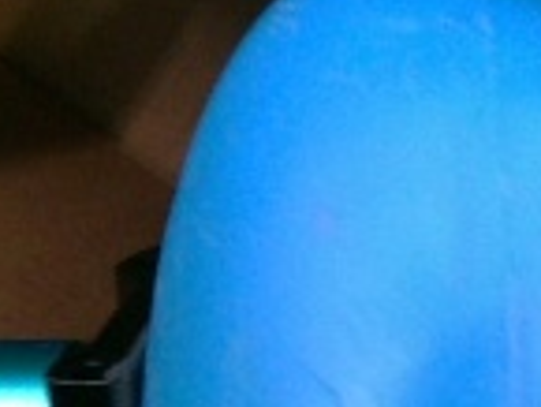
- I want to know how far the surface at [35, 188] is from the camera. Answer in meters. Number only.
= 0.175
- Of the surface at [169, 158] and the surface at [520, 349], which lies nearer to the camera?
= surface at [520, 349]
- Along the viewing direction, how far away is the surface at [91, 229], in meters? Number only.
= 0.175
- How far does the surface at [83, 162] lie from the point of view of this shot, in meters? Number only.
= 0.200
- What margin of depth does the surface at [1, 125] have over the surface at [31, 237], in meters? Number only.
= 0.030
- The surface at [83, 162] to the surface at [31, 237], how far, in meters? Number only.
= 0.045
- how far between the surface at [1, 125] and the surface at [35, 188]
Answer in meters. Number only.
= 0.022
